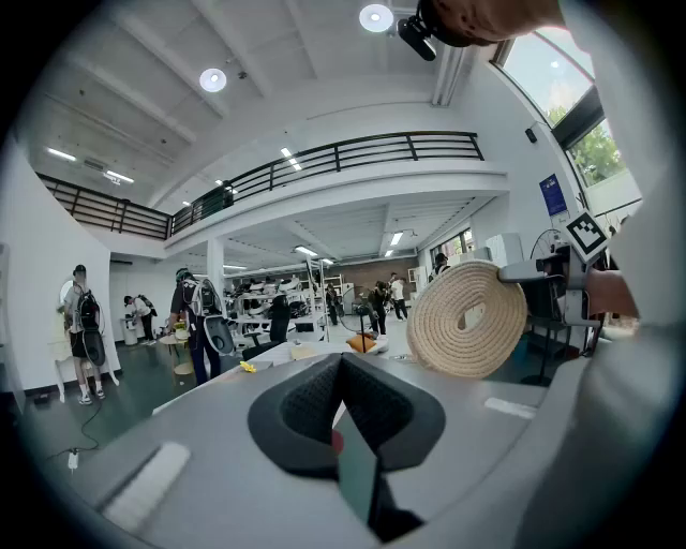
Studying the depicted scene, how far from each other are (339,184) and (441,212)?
269.3 centimetres

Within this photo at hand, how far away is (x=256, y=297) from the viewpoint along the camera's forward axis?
2.485 m

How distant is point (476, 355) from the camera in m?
0.189

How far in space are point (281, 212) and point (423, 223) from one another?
3596 mm

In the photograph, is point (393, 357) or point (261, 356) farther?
point (393, 357)

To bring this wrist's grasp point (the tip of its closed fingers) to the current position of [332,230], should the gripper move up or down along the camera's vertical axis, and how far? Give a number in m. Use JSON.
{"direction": "up", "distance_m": 1.137}

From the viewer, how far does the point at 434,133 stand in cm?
208.0

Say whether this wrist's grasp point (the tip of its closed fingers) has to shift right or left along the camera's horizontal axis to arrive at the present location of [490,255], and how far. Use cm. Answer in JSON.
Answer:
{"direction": "right", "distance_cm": 252.4}

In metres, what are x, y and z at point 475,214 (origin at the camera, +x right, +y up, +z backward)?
(2.907, 1.278, -2.843)

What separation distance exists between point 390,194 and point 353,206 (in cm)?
57.3

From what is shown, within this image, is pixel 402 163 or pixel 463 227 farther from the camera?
pixel 463 227

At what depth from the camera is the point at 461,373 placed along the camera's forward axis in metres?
0.185

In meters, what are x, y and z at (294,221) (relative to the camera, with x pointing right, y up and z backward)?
(-0.968, 1.048, -3.109)

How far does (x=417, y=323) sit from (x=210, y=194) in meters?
4.668

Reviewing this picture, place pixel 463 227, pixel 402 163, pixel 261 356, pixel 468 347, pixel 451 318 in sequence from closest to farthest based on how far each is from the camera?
pixel 468 347
pixel 451 318
pixel 261 356
pixel 402 163
pixel 463 227

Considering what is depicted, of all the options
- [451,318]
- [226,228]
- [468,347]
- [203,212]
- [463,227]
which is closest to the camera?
[468,347]

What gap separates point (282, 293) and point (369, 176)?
2141 millimetres

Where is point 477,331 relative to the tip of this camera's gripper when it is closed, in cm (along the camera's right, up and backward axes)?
(20.8, -4.0, -9.6)

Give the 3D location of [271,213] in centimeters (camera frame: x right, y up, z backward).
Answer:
(-113.6, 95.9, -240.4)

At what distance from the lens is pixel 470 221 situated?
10.087 feet

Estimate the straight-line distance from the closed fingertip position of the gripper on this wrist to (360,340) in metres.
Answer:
3.421

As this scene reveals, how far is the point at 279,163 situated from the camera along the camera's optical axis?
264.1 cm

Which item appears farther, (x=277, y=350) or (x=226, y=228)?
(x=226, y=228)

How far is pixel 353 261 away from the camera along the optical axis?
6.142 m

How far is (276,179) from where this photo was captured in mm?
2674

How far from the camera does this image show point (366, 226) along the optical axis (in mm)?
3952

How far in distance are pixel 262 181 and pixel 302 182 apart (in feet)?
3.937
